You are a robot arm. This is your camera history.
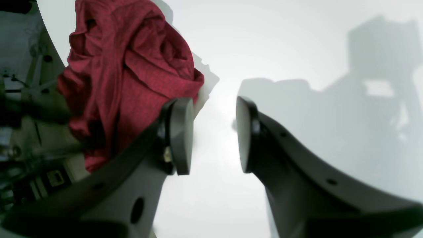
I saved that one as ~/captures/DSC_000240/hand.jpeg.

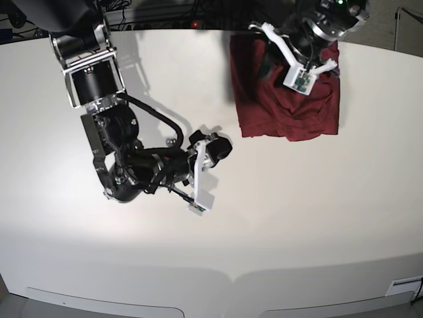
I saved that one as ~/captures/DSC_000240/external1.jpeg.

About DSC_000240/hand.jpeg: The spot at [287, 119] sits 181 millimetres from the camera.
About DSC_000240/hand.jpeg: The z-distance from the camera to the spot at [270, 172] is 82 millimetres.
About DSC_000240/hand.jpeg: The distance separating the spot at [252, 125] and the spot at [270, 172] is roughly 23 millimetres.
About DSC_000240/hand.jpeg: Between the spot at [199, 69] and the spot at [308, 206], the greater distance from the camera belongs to the spot at [199, 69].
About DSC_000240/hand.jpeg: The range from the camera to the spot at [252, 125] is 87 millimetres.
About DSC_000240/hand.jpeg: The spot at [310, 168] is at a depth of 60 millimetres.
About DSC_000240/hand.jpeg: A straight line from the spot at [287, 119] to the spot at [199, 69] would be 114 millimetres long.
